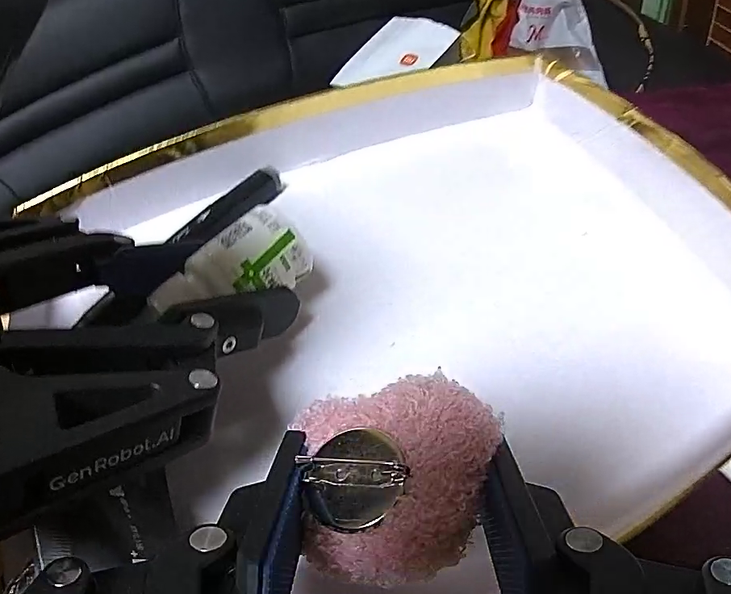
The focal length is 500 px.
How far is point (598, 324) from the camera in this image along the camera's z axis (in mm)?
183

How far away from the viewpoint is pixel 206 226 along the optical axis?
22.1cm

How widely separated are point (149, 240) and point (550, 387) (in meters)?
0.202

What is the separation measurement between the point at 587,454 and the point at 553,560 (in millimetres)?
91

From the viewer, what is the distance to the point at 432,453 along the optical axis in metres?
0.098

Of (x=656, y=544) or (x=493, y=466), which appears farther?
(x=656, y=544)

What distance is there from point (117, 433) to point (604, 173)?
256mm

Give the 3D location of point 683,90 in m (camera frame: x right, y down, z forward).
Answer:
(0.260, -0.175, 0.323)

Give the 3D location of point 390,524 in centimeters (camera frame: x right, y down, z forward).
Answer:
(0.5, 4.6, 9.2)

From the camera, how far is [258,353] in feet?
0.622

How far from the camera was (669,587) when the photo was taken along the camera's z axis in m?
0.061

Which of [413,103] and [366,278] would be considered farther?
[413,103]

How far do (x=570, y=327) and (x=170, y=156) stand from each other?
203 millimetres

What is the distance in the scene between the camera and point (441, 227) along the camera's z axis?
0.739 feet

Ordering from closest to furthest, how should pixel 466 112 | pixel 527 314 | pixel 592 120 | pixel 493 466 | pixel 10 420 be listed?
pixel 10 420, pixel 493 466, pixel 527 314, pixel 592 120, pixel 466 112

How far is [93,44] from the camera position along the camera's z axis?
76.2 cm

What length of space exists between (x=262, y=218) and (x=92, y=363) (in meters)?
0.088

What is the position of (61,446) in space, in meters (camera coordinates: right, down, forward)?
(-0.058, 0.028, 0.079)

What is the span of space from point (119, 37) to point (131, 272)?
0.878 meters

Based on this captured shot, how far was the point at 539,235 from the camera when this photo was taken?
0.714 ft

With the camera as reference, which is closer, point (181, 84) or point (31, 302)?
point (31, 302)

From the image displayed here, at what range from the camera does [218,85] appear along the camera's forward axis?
34.47 inches

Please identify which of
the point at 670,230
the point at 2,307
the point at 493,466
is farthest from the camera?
the point at 670,230
